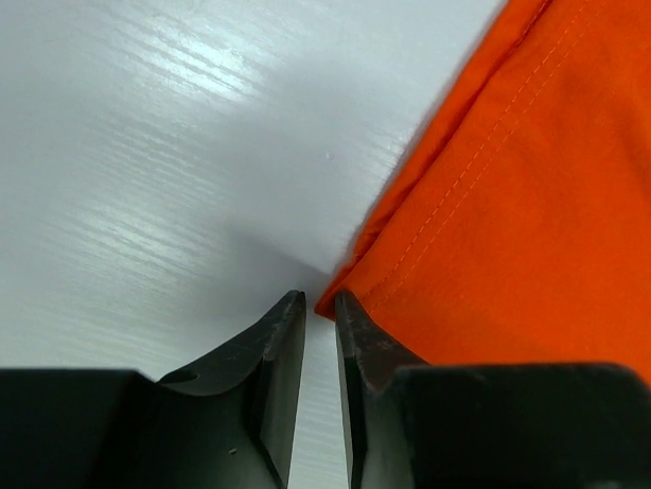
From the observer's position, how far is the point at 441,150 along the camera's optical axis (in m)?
0.139

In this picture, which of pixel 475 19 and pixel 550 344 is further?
pixel 550 344

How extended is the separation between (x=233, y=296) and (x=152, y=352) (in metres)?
0.036

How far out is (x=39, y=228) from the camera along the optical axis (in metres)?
0.132

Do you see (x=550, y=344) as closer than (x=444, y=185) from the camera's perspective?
No

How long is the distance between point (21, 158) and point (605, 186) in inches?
7.71

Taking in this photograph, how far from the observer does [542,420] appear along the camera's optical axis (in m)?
0.031

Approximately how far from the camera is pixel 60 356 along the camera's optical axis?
145 mm

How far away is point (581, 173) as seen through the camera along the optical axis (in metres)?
0.146

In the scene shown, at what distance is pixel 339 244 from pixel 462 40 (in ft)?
0.253

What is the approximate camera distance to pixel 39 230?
13.2cm

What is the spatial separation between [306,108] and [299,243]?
44 mm

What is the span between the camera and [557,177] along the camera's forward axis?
0.146 meters

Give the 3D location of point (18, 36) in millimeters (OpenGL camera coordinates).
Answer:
(-86, 58, -118)

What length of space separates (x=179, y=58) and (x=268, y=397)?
0.332 feet

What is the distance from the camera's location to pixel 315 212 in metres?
0.142

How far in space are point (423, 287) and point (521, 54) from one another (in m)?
0.084

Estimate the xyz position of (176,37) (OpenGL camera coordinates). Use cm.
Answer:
(-4.4, 6.1, -12.2)

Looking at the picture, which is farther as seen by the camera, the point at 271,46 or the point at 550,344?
the point at 550,344

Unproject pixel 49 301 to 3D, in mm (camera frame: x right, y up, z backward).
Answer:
(-93, -19, -139)

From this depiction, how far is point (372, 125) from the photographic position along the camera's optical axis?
5.36 inches
